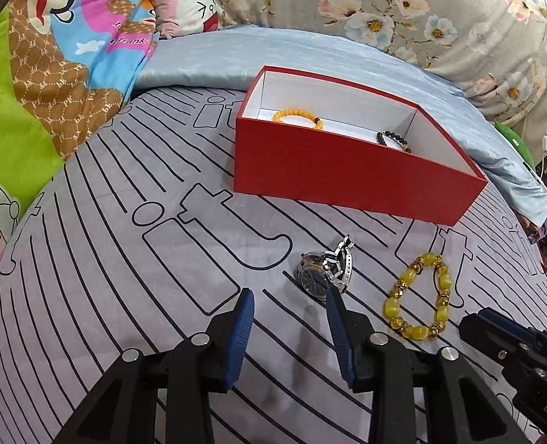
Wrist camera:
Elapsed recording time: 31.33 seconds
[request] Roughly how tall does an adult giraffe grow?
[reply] An adult giraffe usually grows to about 4.5 to 5.5 metres tall.
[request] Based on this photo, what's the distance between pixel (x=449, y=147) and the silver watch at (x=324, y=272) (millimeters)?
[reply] ~222 mm
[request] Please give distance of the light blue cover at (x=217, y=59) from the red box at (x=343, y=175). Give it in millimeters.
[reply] ~365 mm
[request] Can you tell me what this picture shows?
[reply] It shows a robot gripper reaching toward a few pieces of jewellery and an open box on a striped grey cloth.
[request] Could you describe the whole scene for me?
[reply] A black gripper points at a silver watch lying on grey fabric with dark lines, next to a beaded yellow bracelet. Behind them is an open red box with a white inside, holding two more beaded loops. Light blue cloth, floral fabric and a colourful patterned cloth fill the background.
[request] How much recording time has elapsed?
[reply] 31.33 seconds
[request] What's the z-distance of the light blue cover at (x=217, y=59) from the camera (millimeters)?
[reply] ~367 mm
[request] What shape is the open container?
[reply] Rectangular
